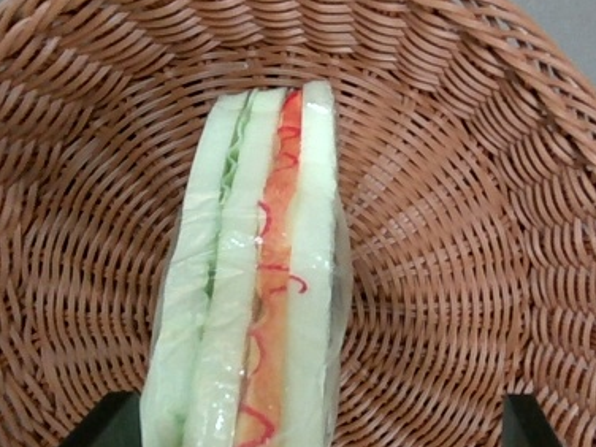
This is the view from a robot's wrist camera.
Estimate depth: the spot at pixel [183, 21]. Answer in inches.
About 9.1 inches.
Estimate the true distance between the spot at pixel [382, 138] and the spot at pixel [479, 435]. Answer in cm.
It comes to 14.0 centimeters.
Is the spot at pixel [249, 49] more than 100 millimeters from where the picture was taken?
Yes
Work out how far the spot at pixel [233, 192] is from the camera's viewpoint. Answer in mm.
It's 193 millimeters away.
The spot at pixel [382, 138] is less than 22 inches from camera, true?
Yes
